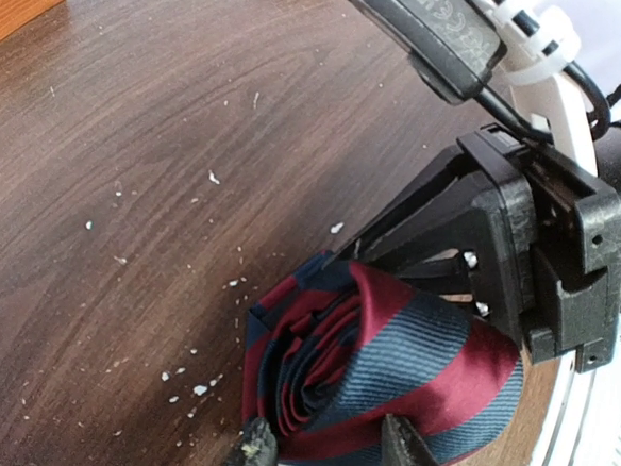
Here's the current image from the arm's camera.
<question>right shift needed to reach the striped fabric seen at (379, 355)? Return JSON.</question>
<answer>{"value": true}</answer>
